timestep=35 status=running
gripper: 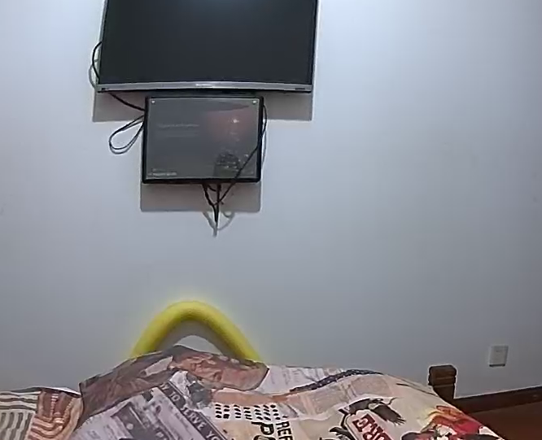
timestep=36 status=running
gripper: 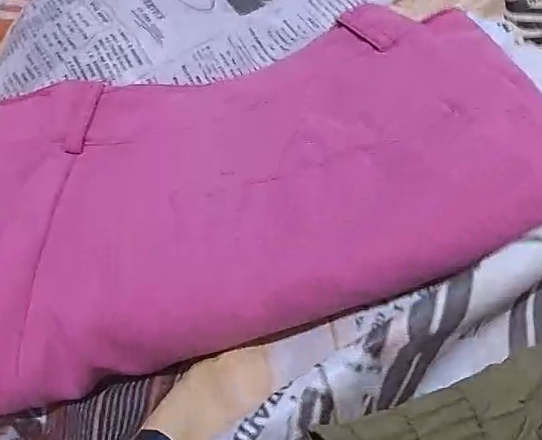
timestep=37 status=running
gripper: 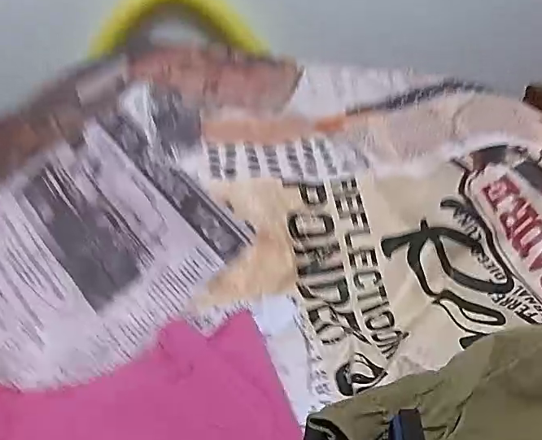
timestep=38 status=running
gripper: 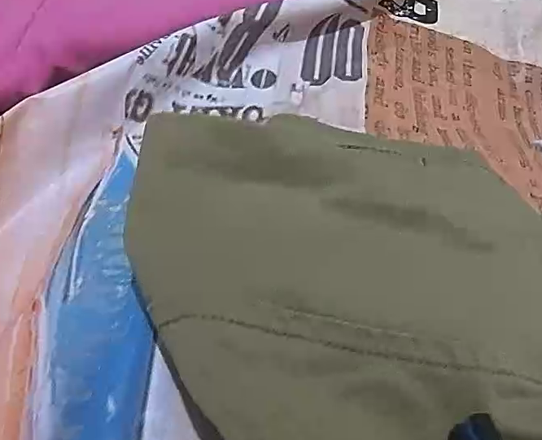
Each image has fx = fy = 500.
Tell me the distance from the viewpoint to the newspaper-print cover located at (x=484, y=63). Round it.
Around 0.3 meters.
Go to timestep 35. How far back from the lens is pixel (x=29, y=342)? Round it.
Around 1.7 meters.
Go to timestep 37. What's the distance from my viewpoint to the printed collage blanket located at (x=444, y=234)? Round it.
Around 0.4 meters.
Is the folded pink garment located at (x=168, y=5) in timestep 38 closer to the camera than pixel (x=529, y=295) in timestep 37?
Yes.
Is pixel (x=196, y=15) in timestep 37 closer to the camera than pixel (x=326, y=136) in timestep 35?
Yes.
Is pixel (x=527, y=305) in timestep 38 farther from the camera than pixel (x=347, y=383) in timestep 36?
Yes.
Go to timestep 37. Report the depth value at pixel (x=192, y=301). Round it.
Around 0.4 meters.
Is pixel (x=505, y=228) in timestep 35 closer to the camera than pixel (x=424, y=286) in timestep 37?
No.
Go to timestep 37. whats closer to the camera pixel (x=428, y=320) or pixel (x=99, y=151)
Pixel (x=428, y=320).
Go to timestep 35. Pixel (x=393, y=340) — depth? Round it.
Around 1.9 meters.
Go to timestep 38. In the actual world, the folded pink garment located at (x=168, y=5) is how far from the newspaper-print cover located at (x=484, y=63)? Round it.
Around 0.2 meters.
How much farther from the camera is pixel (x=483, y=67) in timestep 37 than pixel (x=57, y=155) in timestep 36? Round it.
1.2 meters.
